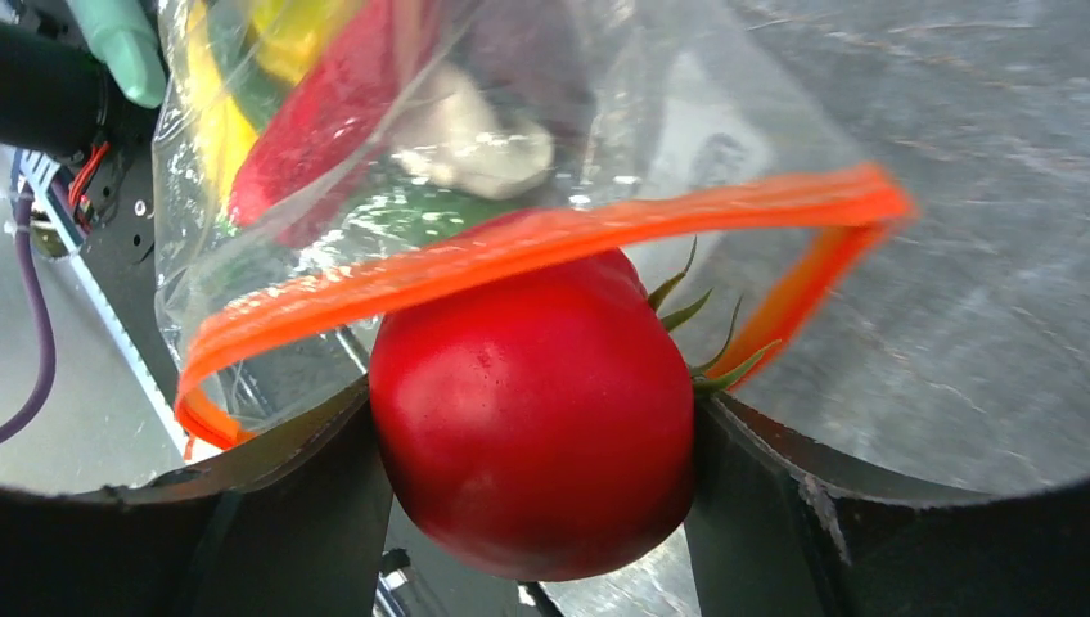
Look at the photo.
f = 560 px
gripper opening for the red fruit located at <531, 386>	6 cm.
the red pepper located at <338, 103> vs the red fruit located at <531, 386> nearer	The red fruit.
